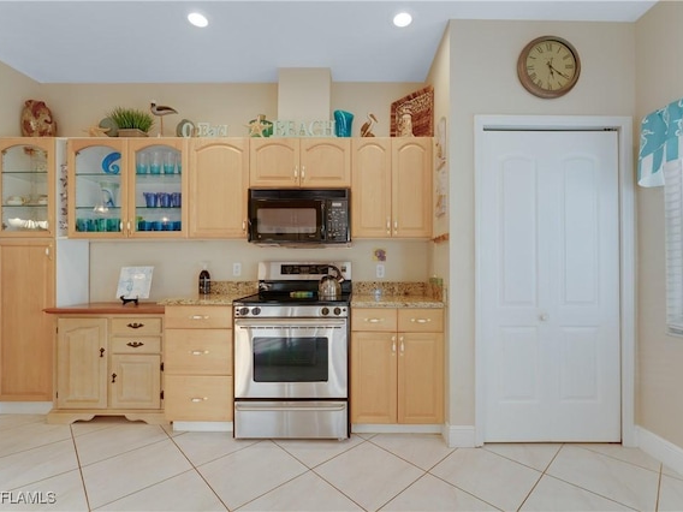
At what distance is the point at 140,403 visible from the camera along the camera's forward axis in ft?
8.82

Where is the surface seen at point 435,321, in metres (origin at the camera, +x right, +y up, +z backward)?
(0.67, -0.46, -2.42)

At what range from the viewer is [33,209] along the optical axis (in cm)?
298

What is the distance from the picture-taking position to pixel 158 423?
8.76 ft

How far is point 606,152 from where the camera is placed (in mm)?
2230

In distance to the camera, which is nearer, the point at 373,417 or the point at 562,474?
the point at 562,474

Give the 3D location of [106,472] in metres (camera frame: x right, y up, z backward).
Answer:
(-1.35, -1.25, -2.08)

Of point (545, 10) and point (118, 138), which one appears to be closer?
point (545, 10)

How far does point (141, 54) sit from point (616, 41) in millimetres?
3463

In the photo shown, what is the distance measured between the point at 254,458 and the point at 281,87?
2.80m

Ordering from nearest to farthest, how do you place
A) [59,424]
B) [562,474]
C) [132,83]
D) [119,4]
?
1. [562,474]
2. [119,4]
3. [59,424]
4. [132,83]

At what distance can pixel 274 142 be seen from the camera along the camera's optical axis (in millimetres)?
2795

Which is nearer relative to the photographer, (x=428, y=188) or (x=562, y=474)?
(x=562, y=474)

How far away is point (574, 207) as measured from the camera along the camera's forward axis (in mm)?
2240

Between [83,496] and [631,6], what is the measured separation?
424 centimetres

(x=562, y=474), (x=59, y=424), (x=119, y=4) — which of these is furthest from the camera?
(x=59, y=424)

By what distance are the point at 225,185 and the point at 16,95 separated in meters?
2.02

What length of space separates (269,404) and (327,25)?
2646mm

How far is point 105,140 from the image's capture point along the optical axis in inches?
115

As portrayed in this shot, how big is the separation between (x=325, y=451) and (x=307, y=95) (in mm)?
2714

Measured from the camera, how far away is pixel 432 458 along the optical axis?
83.9 inches

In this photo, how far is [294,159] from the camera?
9.11ft

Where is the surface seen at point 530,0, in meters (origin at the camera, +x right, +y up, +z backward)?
(1.17, 1.58, -2.10)
